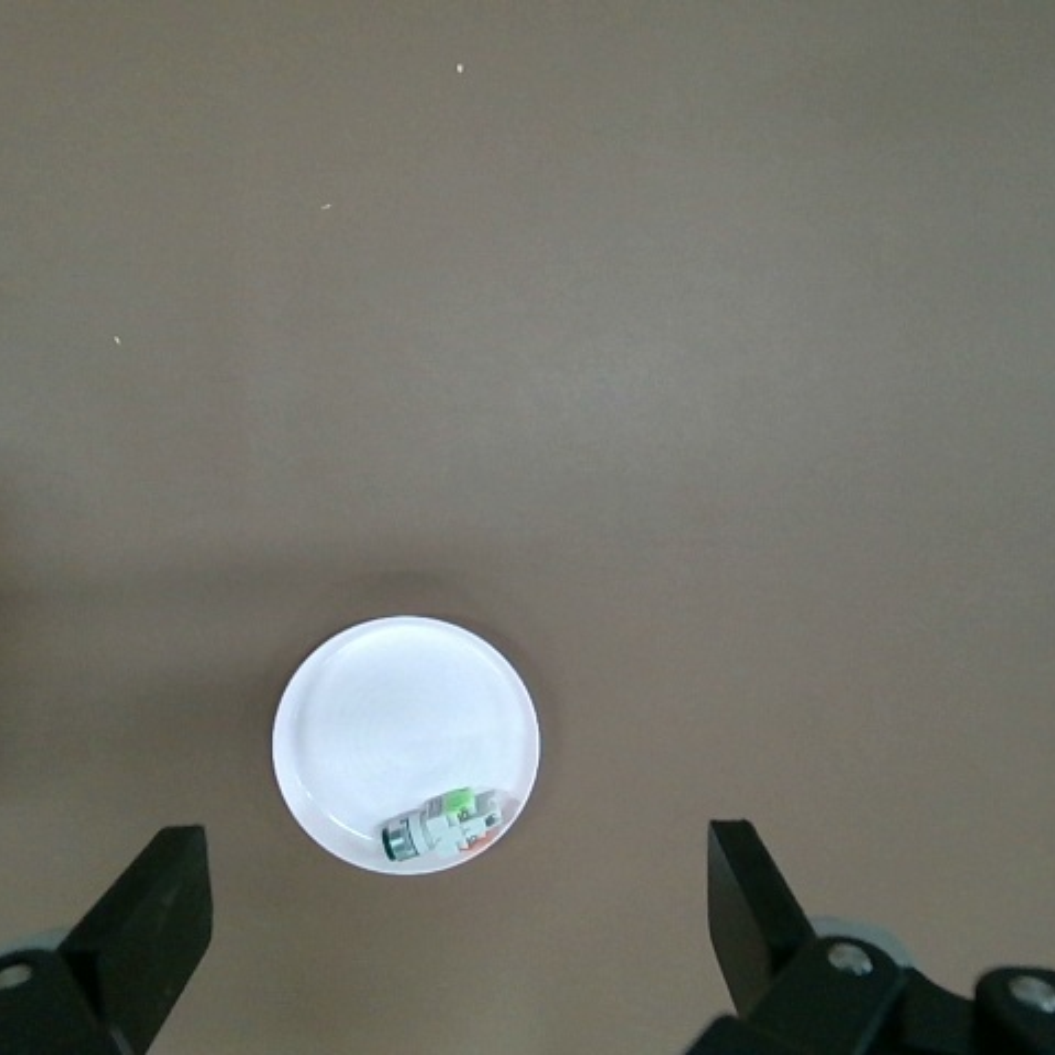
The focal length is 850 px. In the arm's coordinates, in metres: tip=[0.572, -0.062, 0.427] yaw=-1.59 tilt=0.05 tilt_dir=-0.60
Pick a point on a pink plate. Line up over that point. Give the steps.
Pink plate: at (385, 726)
Spot straight below the gripper: (477, 569)
Error right in the picture: about -0.066 m
Error up in the picture: about -0.109 m
Picture right, in the arm's axes = (cos(yaw), sin(yaw)) = (cos(-1.59), sin(-1.59)) = (-0.019, -1.000)
Picture up, in the arm's axes = (-sin(yaw), cos(yaw)) = (1.000, -0.019)
Move = error right * picture right + error up * picture up = -0.066 * (-0.019, -1.000) + (-0.109) * (1.000, -0.019) = (-0.108, 0.068) m
New position = tip + move = (0.572, -0.062) + (-0.108, 0.068) = (0.464, 0.006) m
Distance to move = sqrt((-0.108)^2 + 0.068^2) = 0.128 m
Already lined up (within 0.02 m)? 0.128 >= 0.02, so no
